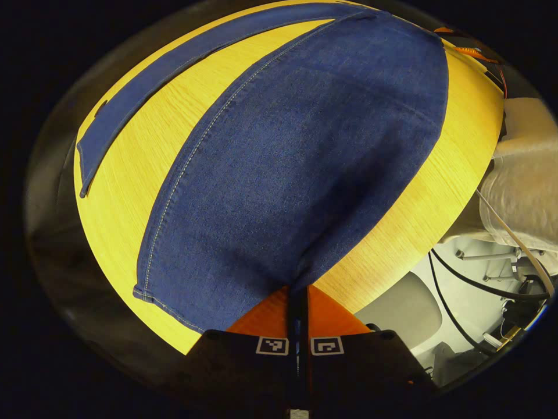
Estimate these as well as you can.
How far off is point (158, 150) from whoever took this picture? Answer in centimetres.
Answer: 15.5 cm
How far does the camera sit from point (177, 263)? Answer in centimetres.
Answer: 15.0 cm
the depth at point (454, 205)? Answer in centimetres.
Answer: 11.2 cm
Tell me the distance from the viewpoint to point (218, 114). Answer in centimetres.
Answer: 13.2 cm
How far away from the viewer does point (184, 248) sit? Answer in centimetres.
Answer: 14.7 cm
